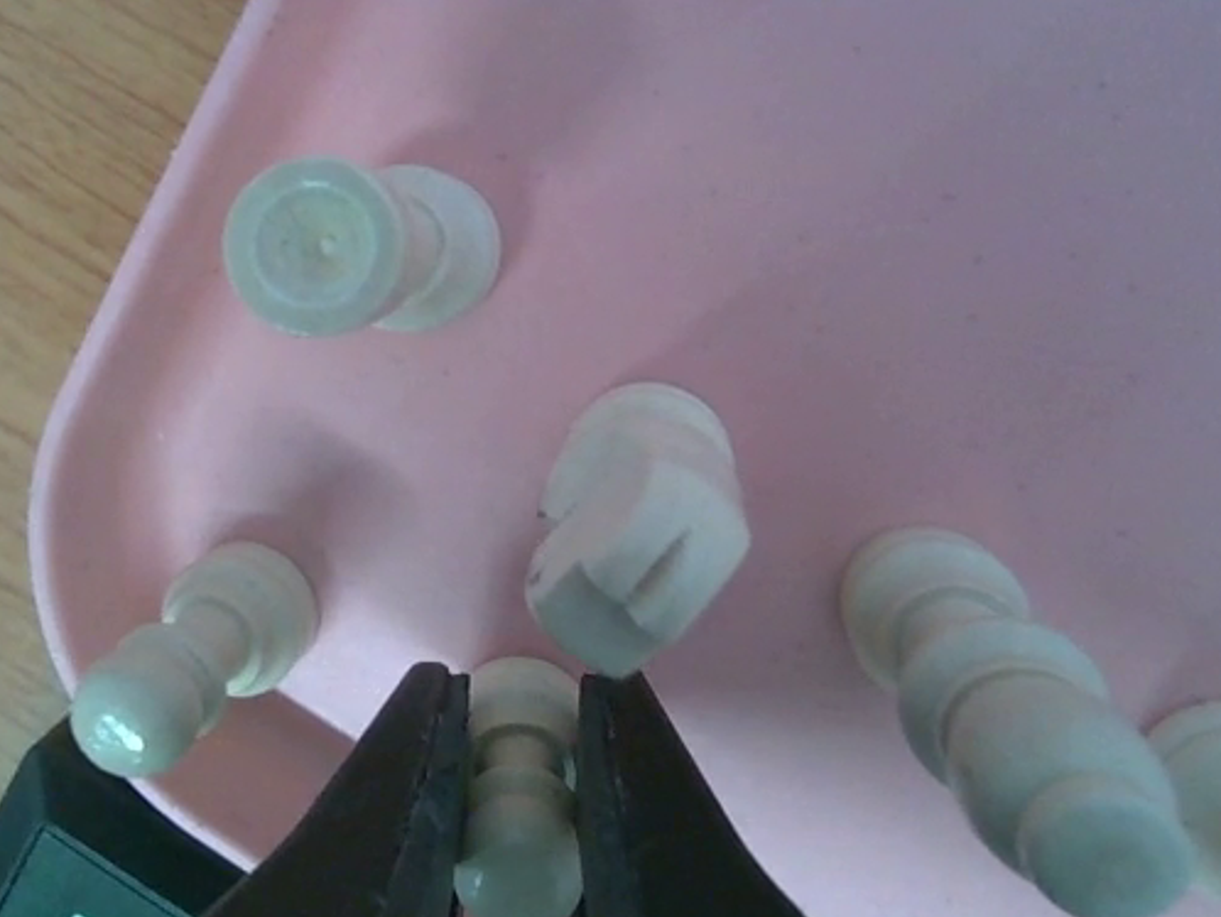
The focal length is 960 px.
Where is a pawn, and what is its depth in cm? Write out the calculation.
Location: (236, 626)
Edge pixels: (96, 762), (292, 566)
Size in pixels = sqrt((292 - 96)^2 + (762 - 566)^2) = 277 px
Physical size: about 2.8 cm
Distance = focal length * physical size / size in pixels = 960 * 2.8 / 277 = 9.7 cm
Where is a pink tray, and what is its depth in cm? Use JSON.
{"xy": [874, 116], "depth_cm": 9.1}
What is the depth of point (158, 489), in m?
0.106
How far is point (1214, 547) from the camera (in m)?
0.091
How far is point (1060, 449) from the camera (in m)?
0.092
